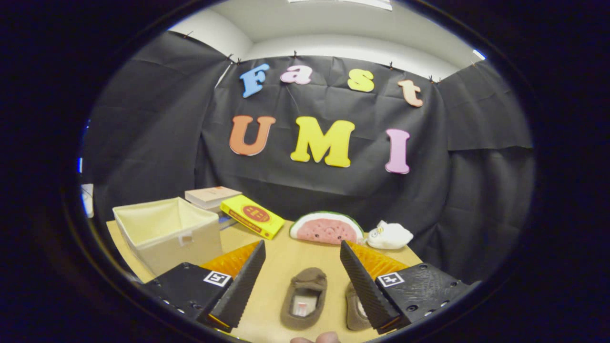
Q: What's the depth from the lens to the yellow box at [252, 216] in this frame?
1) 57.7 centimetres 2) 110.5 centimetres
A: 1)
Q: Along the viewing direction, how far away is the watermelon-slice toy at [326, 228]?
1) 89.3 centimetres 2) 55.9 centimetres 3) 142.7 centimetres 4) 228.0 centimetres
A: 2)
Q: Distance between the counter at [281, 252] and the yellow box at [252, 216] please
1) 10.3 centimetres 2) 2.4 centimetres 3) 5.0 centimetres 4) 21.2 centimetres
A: 4)
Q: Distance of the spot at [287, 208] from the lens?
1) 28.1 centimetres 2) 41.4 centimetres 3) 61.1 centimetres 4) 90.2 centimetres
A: 4)
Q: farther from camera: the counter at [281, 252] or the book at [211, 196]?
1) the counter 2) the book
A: 2)
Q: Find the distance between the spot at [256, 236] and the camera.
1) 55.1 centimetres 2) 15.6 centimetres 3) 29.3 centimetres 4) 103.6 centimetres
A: 1)
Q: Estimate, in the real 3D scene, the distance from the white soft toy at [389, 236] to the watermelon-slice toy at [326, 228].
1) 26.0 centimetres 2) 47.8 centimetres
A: 1)
